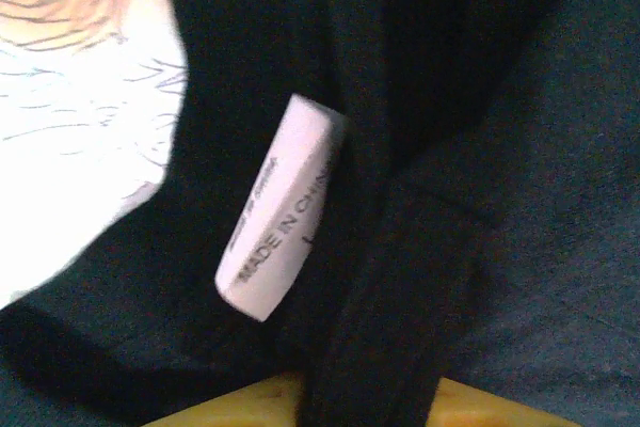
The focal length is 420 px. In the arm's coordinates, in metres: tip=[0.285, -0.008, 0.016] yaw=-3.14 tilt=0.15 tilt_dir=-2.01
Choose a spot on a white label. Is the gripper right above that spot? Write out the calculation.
White label: at (280, 208)
Going straight down, the gripper lands at: (352, 387)
Gap right in the image ≈ -0.013 m
Gap up in the image ≈ 0.043 m
Image right, in the arm's axes = (cos(yaw), sin(yaw)) = (cos(-3.14), sin(-3.14)) = (-1.000, -0.002)
Image up, in the arm's axes = (-sin(yaw), cos(yaw)) = (0.002, -1.000)
Move = gap right × image right + gap up × image up = -0.013 × (-1.000, -0.002) + 0.043 × (0.002, -1.000) = (0.013, -0.043) m
Target = tip + move = (0.285, -0.008) + (0.013, -0.043) = (0.298, -0.051) m
Distance to move = √(0.013² + (-0.043)²) = 0.045 m
Lined up (within 0.02 m)? 0.045 ≥ 0.02, so no
